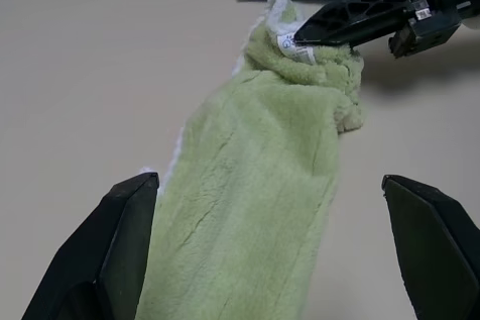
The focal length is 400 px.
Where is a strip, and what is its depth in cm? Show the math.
Location: (251, 194)
Endpoints: (165, 180), (322, 232)
Apparent size = √((322 − 165)² + (232 − 180)²) = 165 px
True size ≈ 10.9 cm
Depth = focal length × true size / apparent size = 400 × 10.9 / 165 = 26.4 cm
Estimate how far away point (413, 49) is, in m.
0.285
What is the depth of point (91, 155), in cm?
32.1
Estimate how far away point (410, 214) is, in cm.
10.4
